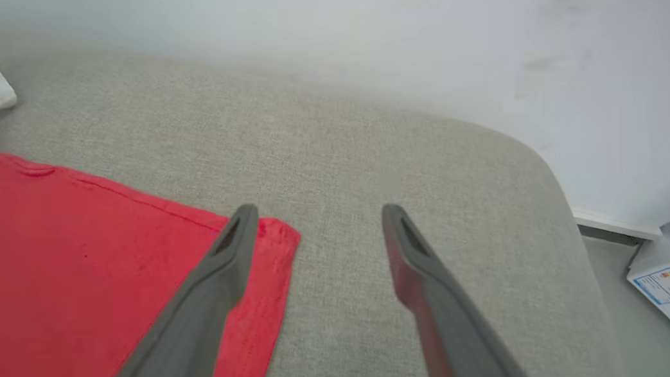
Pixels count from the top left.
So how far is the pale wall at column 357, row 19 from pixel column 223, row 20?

About 19.6 centimetres.

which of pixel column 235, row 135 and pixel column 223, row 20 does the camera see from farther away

Pixel column 223, row 20.

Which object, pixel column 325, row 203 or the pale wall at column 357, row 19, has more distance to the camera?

The pale wall at column 357, row 19.

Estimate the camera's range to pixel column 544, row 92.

About 48.6 centimetres.

